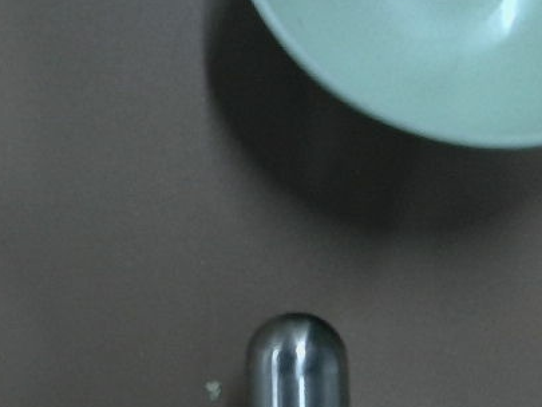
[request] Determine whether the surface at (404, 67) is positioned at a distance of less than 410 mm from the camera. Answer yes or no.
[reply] yes
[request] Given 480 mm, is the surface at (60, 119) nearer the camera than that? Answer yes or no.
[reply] yes
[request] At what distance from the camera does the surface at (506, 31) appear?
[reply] 195 mm
